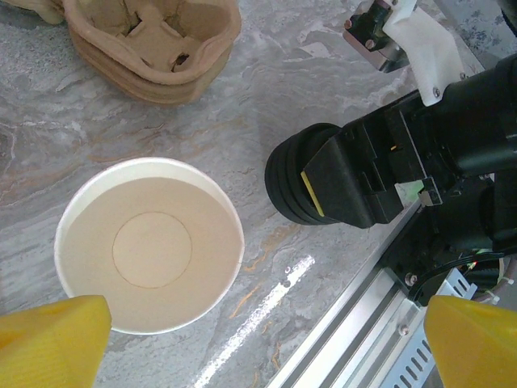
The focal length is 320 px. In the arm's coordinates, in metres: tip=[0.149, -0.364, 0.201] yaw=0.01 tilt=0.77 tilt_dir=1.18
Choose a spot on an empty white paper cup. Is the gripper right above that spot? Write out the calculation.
Empty white paper cup: pixel (149, 243)
Going straight down, the gripper lands at: (215, 298)
Offset right in the picture ≈ -0.034 m
Offset up in the picture ≈ 0.036 m
Picture right, in the arm's axes = (cos(yaw), sin(yaw)) = (cos(0.01), sin(0.01)) = (1.000, 0.010)
Picture up, in the arm's axes = (-sin(yaw), cos(yaw)) = (-0.010, 1.000)
Move = offset right · picture right + offset up · picture up = -0.034 · (1.000, 0.010) + 0.036 · (-0.010, 1.000) = (-0.034, 0.036) m
New position = tip + move = (0.149, -0.364) + (-0.034, 0.036) = (0.115, -0.328) m
Length of the move = √((-0.034)² + 0.036²) = 0.050 m
Lined up (within 0.02 m)? 0.050 ≥ 0.02, so no
